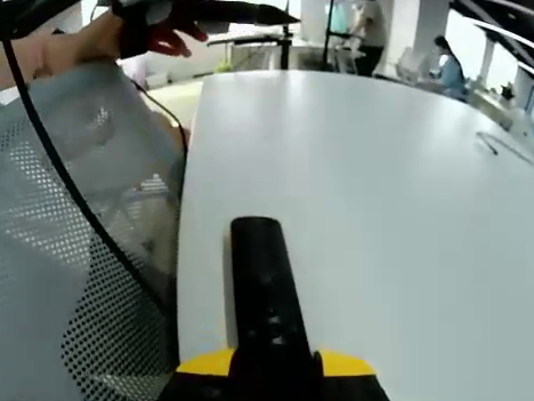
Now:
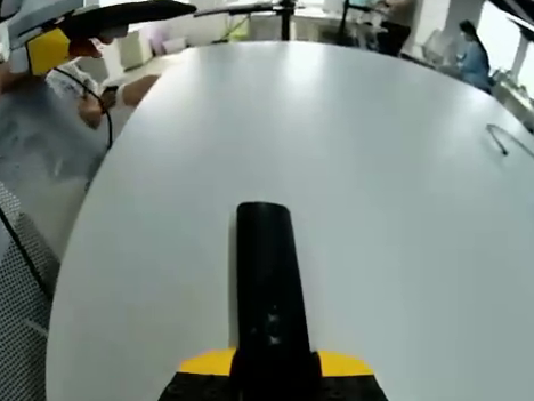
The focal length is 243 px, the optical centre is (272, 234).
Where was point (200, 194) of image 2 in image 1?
[319, 189]
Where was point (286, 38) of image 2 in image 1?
[285, 67]
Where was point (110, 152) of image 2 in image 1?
[189, 157]
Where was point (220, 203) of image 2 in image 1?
[340, 196]
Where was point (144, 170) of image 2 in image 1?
[247, 171]
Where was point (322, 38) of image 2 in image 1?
[303, 66]
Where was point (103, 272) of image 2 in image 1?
hidden
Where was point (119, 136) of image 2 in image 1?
[191, 144]
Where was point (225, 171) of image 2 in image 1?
[328, 173]
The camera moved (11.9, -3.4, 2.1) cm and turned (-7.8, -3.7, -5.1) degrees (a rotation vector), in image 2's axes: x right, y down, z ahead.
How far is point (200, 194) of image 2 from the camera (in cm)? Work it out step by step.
In image 1: (319, 189)
Lens distortion: small
With the camera's turn undone = (319, 189) rotated by (7.8, 3.7, 5.1) degrees = (343, 158)
Shift in x = 343 - 200 = 143 px
Pixels from centre = 343 - 272 = 71 px
Depth = (focal length × move right - pixels from centre × move ahead) / shift = (243 × 11.9 - 71 × 2.1) / 143 = (2891.7 - 149.1) / 143 = 2742.6 / 143 = 19.2 cm
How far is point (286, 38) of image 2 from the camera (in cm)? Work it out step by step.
In image 1: (285, 67)
Lens distortion: too large to triangulate
Depth ≈ 70.3 cm
